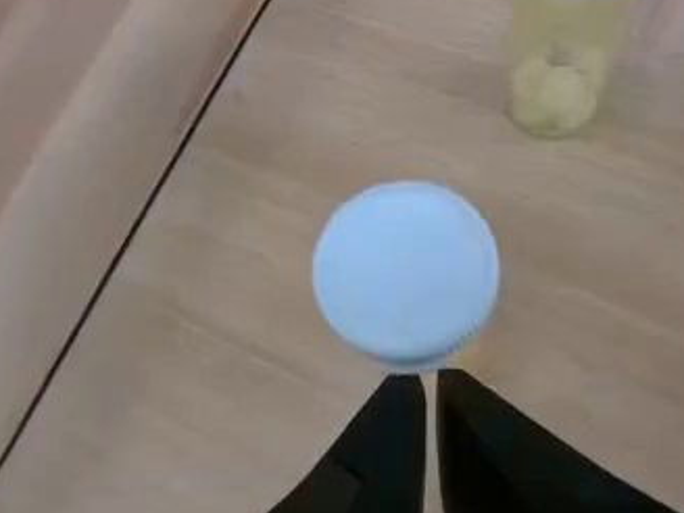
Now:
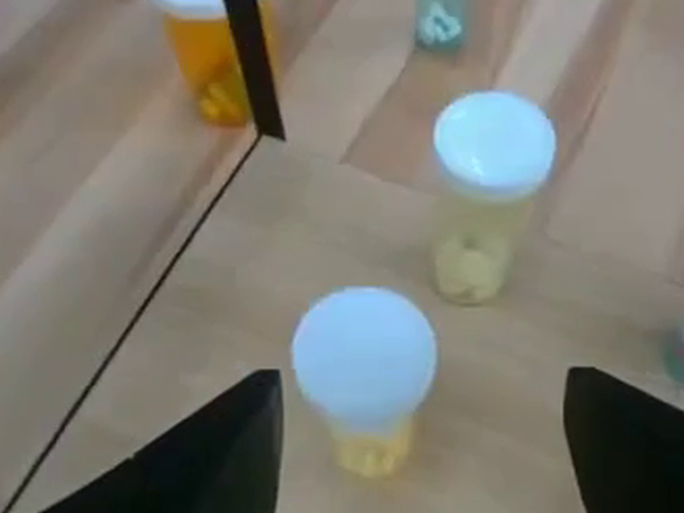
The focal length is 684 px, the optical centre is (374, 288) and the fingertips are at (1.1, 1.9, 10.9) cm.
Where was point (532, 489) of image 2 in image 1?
[634, 358]
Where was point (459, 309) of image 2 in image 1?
[542, 143]
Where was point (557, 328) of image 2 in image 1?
[665, 164]
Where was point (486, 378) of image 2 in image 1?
[575, 228]
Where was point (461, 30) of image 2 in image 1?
out of view
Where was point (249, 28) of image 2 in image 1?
out of view
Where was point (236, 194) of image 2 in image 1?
[277, 13]
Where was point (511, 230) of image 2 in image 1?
[611, 37]
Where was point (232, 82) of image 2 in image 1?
out of view
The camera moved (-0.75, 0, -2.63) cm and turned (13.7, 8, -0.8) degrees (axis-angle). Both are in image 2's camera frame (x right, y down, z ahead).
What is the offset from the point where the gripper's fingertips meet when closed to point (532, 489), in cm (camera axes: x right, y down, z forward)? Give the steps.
In image 1: (634, 358)
Lens distortion: small
Corrected for the turn = (634, 358) rotated by (-13.7, -8, 0.8) degrees = (538, 527)
Disparity in y = 527 - 489 = 38 px
Pixels from centre = 527 - 288 = 239 px
Depth = (focal length · move down - pixels from centre · move ahead) / disparity = (684 · 0 - 239 · (-2.63)) / 38 = (0 - (-628.57)) / 38 = 628.57 / 38 = 16.5 cm
Right of the camera = (x - centre x) · depth / focal length = (532 - 374) · 16.5 / 684 = 3.8 cm
Down from the camera = (y - centre y) · depth / focal length = (489 - 288) · 16.5 / 684 = 4.8 cm
Offset = (right, down, depth) - fingertips = (3.8, 4.8, 16.5) - (1.1, 1.9, 10.9) = (2.7, 2.9, 5.6) cm
Between the fingers? no
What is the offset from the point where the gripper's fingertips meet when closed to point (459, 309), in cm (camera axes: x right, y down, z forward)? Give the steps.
In image 1: (542, 143)
Lens distortion: small
Corrected for the turn = (542, 143) rotated by (-13.7, -8, 0.8) degrees = (441, 312)
Disparity in x = 441 - 459 = -18 px
Pixels from centre = 441 - 374 = 67 px
Depth = (focal length · move right - pixels from centre · move ahead) / disparity = (684 · (-0.75) - 67 · (-2.63)) / (-18) = (-513 - (-176.21)) / (-18) = -336.79 / (-18) = 18.7 cm
Right of the camera = (x - centre x) · depth / focal length = (459 - 374) · 18.7 / 684 = 2.3 cm
Down from the camera = (y - centre y) · depth / focal length = (309 - 288) · 18.7 / 684 = 0.6 cm
Offset = (right, down, depth) - fingertips = (2.3, 0.6, 18.7) - (1.1, 1.9, 10.9) = (1.2, -1.3, 7.8) cm
Between the fingers? no
